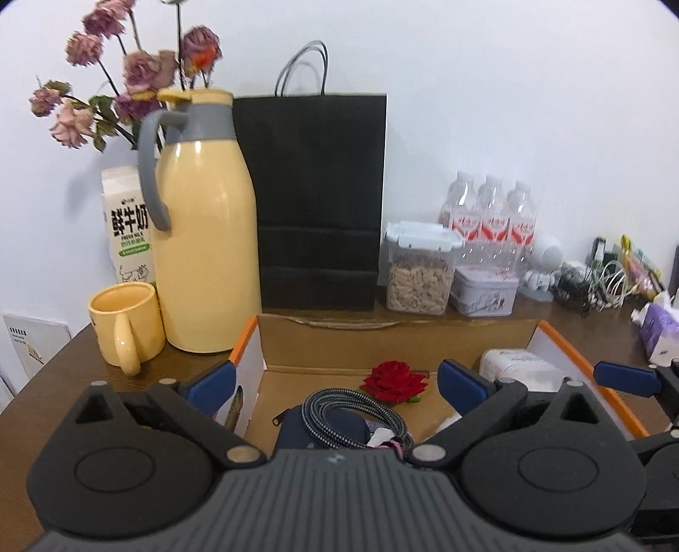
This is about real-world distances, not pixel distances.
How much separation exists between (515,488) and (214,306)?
35.0cm

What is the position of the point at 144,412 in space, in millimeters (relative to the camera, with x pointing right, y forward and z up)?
(-59, 79, -39)

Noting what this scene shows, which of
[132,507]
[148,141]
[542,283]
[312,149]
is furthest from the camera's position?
[542,283]

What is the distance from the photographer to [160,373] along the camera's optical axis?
0.314m

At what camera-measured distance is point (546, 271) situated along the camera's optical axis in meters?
0.543

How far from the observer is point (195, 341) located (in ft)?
1.150

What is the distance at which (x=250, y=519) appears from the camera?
0.133ft

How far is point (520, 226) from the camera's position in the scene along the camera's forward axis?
514 mm

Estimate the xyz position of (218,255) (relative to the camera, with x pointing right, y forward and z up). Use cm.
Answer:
(-13.2, 33.2, 3.2)

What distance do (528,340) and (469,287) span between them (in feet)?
0.529

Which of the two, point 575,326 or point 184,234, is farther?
point 575,326

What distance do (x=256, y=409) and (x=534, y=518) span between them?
0.281 metres

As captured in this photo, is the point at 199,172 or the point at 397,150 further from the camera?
the point at 397,150

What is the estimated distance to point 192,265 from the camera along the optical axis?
32.2cm

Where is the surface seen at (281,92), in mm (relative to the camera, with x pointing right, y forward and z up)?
(-96, 472, 331)

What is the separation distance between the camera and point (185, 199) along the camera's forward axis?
0.296m

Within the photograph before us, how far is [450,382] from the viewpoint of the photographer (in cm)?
12.3

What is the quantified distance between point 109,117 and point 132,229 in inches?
7.67

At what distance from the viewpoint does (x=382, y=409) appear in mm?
255

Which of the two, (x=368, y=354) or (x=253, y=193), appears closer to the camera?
(x=368, y=354)

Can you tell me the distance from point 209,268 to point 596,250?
78.2cm

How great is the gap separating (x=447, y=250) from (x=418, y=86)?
0.307 meters

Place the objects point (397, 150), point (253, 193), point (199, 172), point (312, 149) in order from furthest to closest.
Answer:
point (397, 150)
point (312, 149)
point (253, 193)
point (199, 172)
